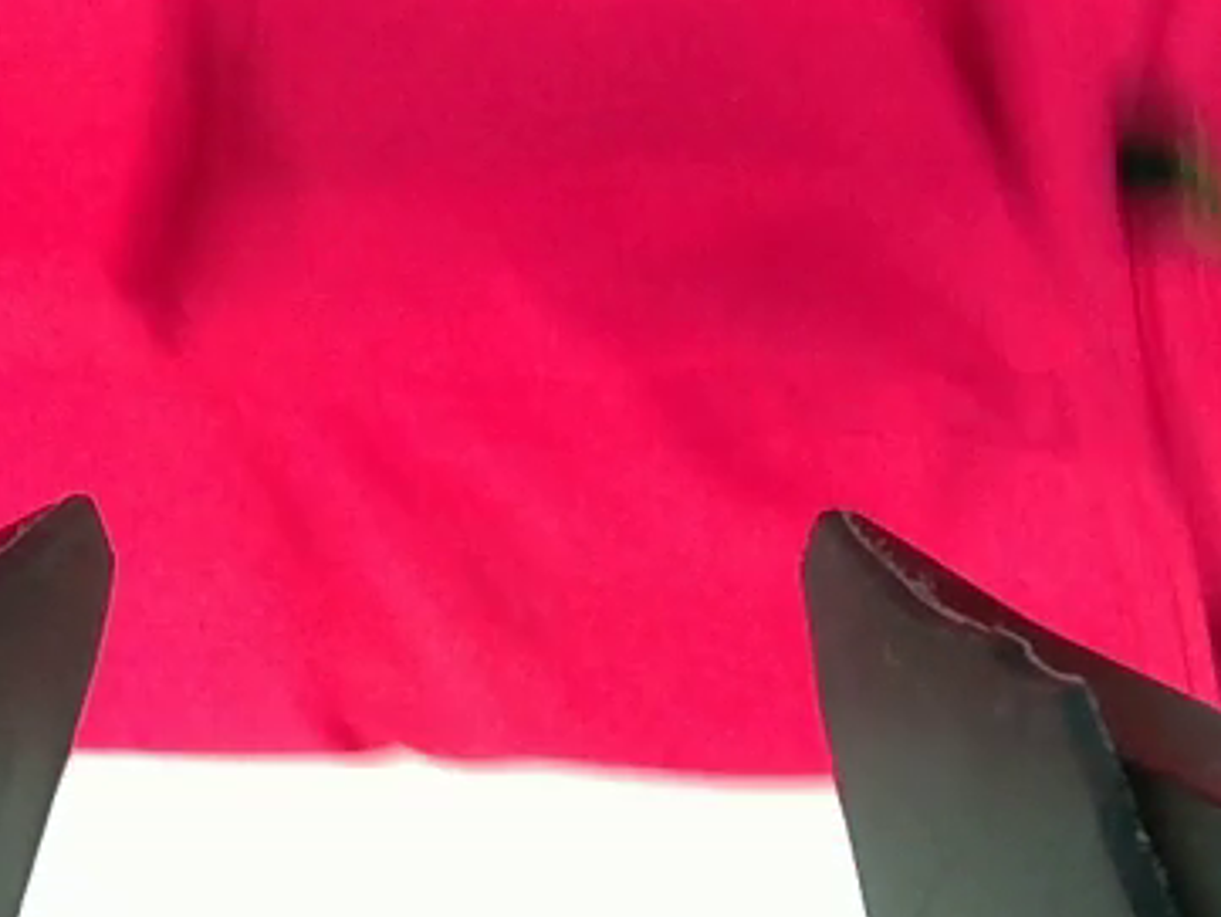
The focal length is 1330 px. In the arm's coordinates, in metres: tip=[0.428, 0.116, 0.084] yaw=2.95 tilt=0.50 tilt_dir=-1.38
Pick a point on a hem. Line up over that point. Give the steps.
Hem: pixel (444, 739)
Going straight down, the gripper lands at: (550, 339)
Error right in the image ≈ -0.018 m
Error up in the image ≈ -0.084 m
Image right, in the arm's axes = (cos(yaw), sin(yaw)) = (cos(2.95), sin(2.95)) = (-0.982, 0.190)
Image up, in the arm's axes = (-sin(yaw), cos(yaw)) = (-0.190, -0.982)
Move = error right × image right + error up × image up = -0.018 × (-0.982, 0.190) + (-0.084) × (-0.190, -0.982) = (0.034, 0.079) m
Goal = tip + move = (0.428, 0.116) + (0.034, 0.079) = (0.462, 0.195) m
Distance to move = √(0.034² + 0.079²) = 0.086 m
Lined up before the move (within 0.02 m)? 0.086 ≥ 0.02, so no
